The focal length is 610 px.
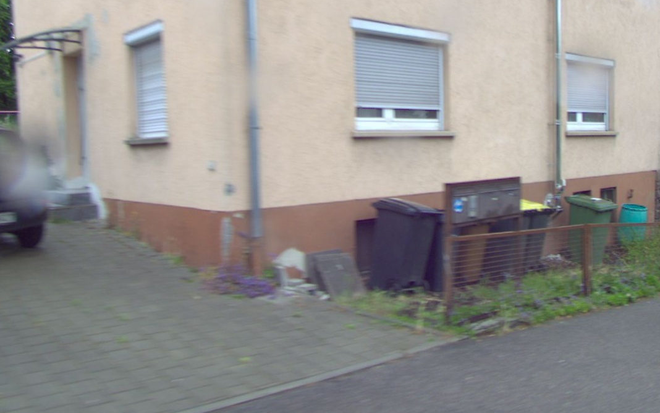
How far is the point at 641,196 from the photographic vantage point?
12327 millimetres

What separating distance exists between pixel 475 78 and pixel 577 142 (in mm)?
3061

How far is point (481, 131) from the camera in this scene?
885 cm

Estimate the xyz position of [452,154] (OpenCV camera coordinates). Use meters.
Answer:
(1.69, -0.69, 8.44)

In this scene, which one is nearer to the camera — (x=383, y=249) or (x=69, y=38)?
(x=383, y=249)

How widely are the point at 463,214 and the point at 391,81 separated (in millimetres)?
2665

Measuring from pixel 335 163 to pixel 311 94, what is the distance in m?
0.82

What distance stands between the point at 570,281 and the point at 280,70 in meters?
4.26

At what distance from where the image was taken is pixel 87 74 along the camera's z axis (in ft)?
29.8

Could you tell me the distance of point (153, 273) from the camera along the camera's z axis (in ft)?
21.4

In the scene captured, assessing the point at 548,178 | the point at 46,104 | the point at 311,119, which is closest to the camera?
the point at 311,119

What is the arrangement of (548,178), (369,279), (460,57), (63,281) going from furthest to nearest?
(548,178) > (460,57) > (369,279) > (63,281)

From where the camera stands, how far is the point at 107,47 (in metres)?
8.43

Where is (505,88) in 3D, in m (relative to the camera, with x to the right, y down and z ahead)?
(2.64, -1.72, 9.19)

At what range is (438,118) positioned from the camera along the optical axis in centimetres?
845

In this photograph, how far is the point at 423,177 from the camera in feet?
26.5

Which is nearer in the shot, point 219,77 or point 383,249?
point 219,77

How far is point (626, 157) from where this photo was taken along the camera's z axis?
39.0 ft

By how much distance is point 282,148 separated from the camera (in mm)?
6598

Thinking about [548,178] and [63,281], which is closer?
[63,281]

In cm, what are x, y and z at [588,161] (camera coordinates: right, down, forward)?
(463, -79, 1092)

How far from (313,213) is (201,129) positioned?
1510mm

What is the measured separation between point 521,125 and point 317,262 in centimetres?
452
